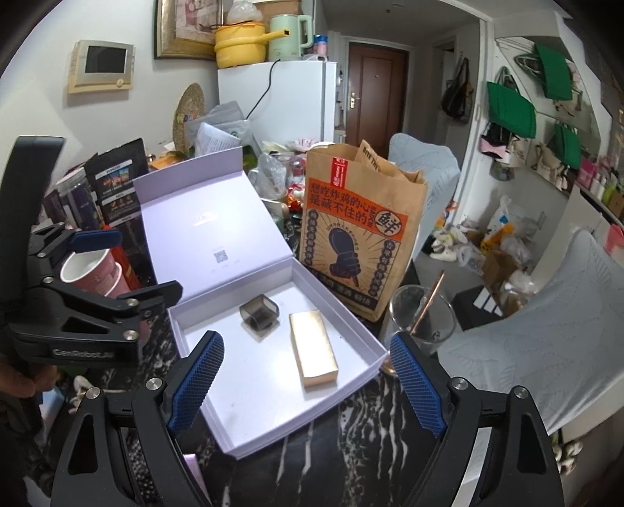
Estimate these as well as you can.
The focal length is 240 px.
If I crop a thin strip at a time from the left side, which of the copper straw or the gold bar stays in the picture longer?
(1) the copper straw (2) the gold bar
1
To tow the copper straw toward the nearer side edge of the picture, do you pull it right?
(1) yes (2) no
1
